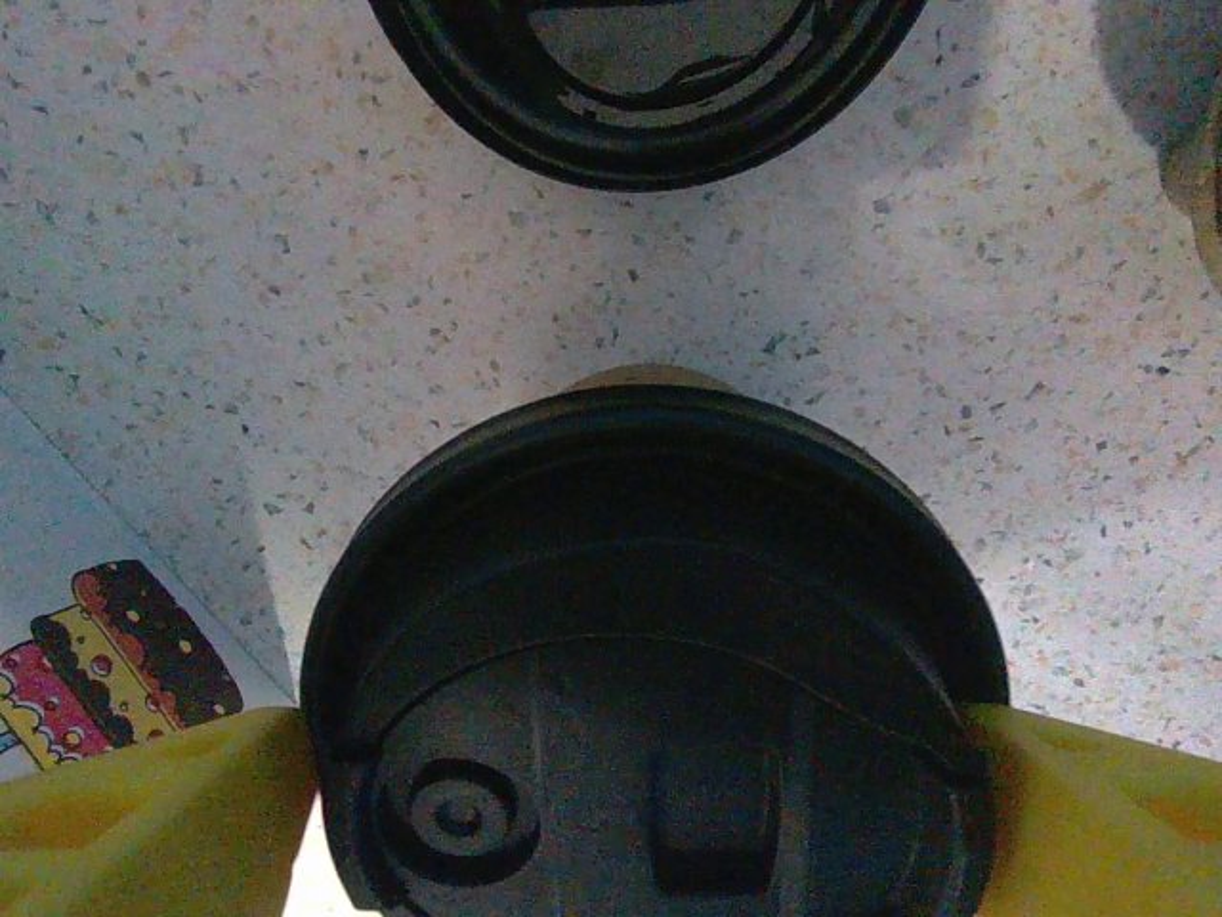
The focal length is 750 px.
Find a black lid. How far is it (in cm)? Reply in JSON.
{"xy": [646, 654], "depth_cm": 7.5}
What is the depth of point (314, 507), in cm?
18.6
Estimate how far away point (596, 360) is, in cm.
17.1
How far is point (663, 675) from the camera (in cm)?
7.6
